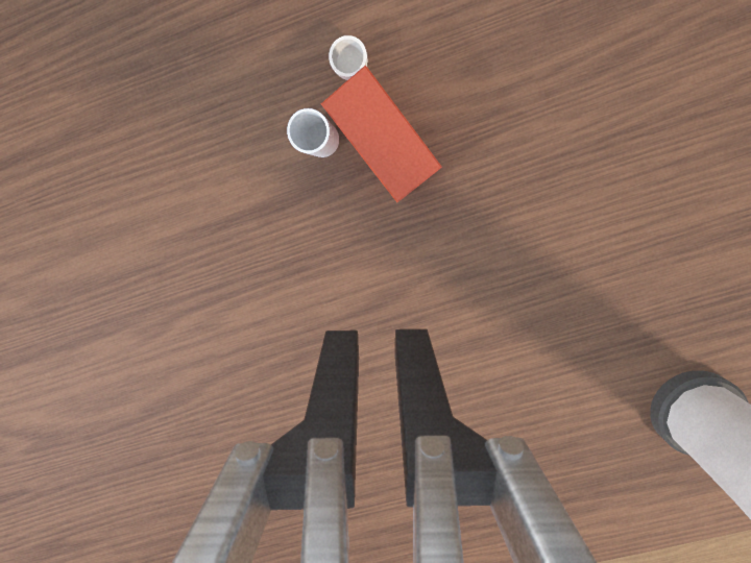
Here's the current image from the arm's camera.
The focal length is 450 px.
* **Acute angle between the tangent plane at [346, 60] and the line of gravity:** 90°
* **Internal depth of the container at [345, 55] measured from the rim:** 0.02 meters
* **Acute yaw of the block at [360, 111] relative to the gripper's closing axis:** 53°
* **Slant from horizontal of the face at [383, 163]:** 0°
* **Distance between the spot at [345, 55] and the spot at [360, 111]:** 0.08 meters
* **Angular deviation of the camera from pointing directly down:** 12°
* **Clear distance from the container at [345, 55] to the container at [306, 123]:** 0.04 meters
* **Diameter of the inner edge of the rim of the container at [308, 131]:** 0.03 meters
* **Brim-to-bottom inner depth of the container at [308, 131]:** 0.06 meters
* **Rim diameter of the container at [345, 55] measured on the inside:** 0.03 meters
